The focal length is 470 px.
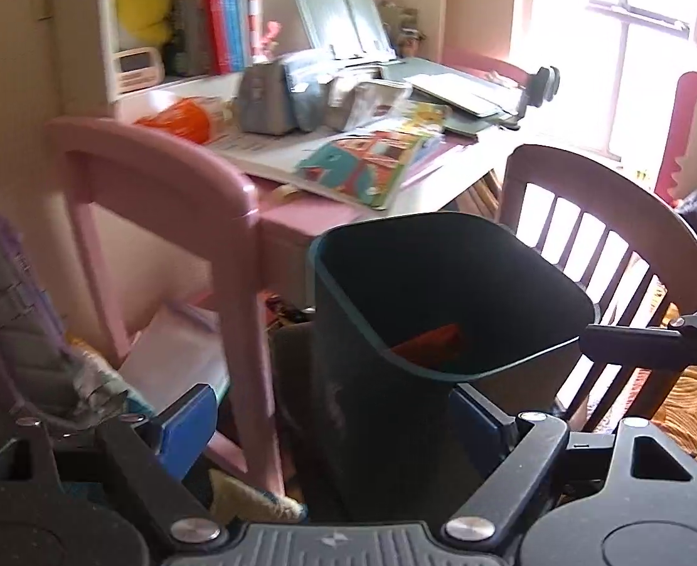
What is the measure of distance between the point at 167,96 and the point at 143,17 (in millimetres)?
167

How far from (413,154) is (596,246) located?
298mm

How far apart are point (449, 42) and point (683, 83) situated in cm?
74.0

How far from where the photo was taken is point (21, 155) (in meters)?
0.636

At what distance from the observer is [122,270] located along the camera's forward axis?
88.4 centimetres

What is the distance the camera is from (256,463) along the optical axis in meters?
0.692

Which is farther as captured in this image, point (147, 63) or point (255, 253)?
point (147, 63)

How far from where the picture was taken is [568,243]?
656 millimetres

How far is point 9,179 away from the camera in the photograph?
630mm

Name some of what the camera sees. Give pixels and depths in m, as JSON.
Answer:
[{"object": "dark bin", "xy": [401, 364], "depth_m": 0.299}]

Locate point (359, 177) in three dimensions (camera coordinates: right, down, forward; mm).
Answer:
(13, -119, 525)

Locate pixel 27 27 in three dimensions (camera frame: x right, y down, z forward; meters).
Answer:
(-0.522, -0.419, 0.552)

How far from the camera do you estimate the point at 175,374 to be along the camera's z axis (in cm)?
87.2

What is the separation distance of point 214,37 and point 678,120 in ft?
3.810

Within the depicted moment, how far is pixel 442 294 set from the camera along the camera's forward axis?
1.762 feet

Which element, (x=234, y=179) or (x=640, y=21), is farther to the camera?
(x=640, y=21)

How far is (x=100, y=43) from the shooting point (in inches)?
20.49
